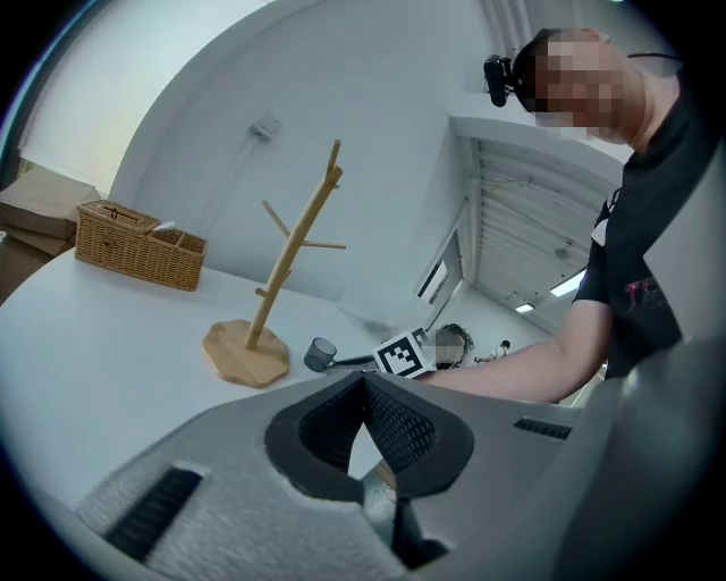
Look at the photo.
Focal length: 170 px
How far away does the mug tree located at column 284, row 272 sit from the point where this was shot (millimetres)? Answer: 246 mm
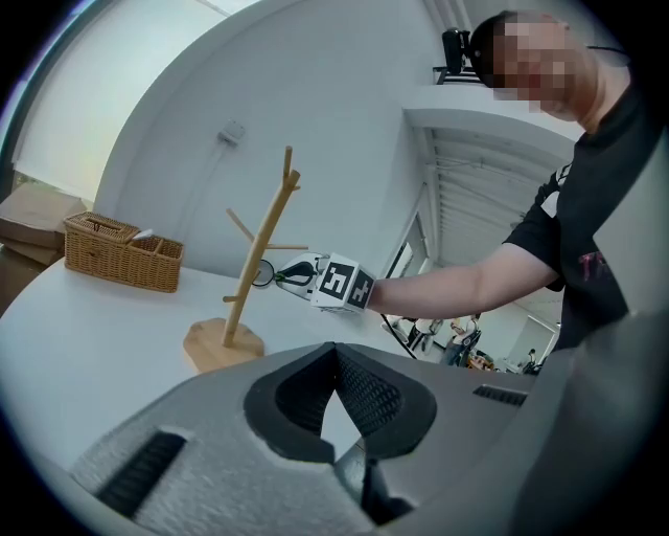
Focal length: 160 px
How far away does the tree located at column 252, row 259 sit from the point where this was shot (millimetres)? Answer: 228 mm
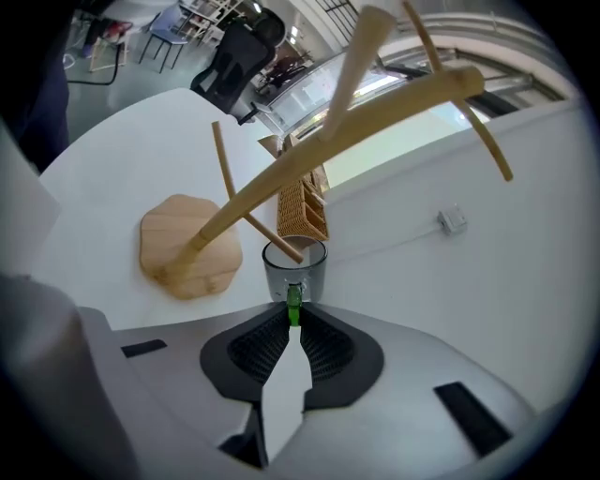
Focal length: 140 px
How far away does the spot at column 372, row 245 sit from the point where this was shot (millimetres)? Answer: 498 mm
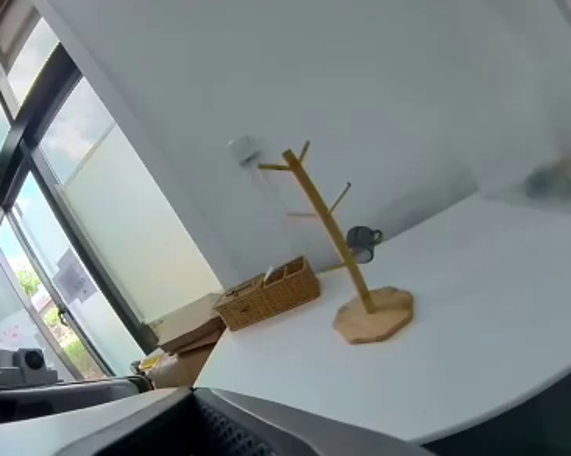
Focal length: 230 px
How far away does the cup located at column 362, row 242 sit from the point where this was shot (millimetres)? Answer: 475 mm
